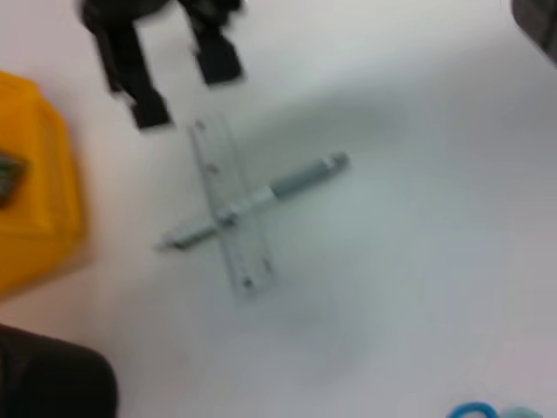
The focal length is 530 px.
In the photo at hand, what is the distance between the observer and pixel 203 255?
370 millimetres

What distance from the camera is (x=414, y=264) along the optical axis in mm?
322

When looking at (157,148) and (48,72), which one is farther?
(48,72)

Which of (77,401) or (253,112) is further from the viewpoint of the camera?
(253,112)

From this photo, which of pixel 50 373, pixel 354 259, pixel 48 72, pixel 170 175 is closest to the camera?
pixel 50 373

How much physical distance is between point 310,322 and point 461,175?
0.437 feet

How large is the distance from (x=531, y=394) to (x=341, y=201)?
15.5 cm

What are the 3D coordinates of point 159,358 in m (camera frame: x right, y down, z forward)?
(-0.074, 0.096, 0.348)

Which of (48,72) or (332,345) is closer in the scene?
(332,345)

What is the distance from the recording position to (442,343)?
29.9cm

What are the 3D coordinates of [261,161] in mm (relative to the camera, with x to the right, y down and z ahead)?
(-8, -36, 388)

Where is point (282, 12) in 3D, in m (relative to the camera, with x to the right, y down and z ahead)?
(0.008, -0.165, 0.444)

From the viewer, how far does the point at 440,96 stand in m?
0.366

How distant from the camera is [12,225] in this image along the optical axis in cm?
32.6

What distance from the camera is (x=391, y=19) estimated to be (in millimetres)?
407

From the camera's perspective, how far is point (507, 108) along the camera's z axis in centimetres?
34.8

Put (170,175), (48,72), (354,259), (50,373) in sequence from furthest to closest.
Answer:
1. (48,72)
2. (170,175)
3. (354,259)
4. (50,373)

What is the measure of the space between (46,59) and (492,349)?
0.455 m

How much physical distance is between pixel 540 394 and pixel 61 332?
305 millimetres

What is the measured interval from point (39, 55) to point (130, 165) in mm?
183

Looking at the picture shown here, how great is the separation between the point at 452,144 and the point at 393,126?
0.135 ft

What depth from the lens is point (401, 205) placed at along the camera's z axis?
0.341 m

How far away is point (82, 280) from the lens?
1.285ft
